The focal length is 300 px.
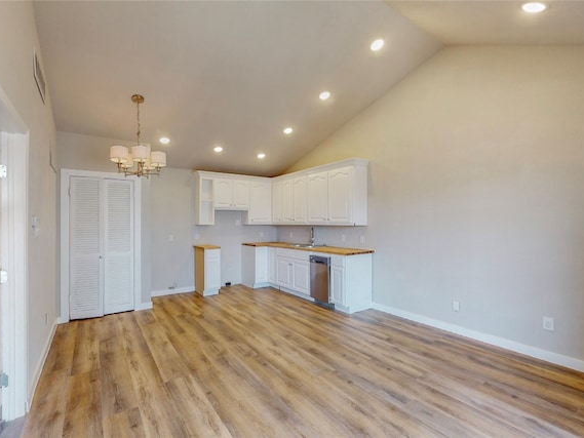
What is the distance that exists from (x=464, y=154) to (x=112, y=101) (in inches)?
173

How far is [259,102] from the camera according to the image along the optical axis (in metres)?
4.32

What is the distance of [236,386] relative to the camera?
2586mm

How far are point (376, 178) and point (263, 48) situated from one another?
2.45 m

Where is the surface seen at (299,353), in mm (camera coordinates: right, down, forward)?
(81, 1422, 3191)

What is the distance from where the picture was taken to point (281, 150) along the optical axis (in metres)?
5.89

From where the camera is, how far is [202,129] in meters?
4.79

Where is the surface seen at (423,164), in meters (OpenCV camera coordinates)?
(1.79, -0.74, 4.04)

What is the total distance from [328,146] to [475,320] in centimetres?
369

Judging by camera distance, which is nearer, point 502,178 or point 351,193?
point 502,178

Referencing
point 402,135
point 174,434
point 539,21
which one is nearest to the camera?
point 174,434

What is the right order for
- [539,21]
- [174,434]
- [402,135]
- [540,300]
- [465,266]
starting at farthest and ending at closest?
[402,135] > [465,266] > [540,300] > [539,21] > [174,434]

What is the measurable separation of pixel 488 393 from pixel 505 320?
1.17 metres

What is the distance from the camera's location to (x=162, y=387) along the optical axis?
2603mm

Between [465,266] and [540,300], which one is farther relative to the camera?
[465,266]

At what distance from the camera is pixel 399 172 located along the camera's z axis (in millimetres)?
4335

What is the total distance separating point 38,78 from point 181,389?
2998 mm

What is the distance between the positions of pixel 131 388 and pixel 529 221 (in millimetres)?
4090

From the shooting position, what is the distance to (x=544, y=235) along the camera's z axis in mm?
2929

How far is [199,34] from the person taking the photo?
307 cm

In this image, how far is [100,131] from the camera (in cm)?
455

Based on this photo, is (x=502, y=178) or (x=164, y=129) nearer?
(x=502, y=178)

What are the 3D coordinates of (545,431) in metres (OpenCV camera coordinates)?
(1.69, 1.41, 1.94)
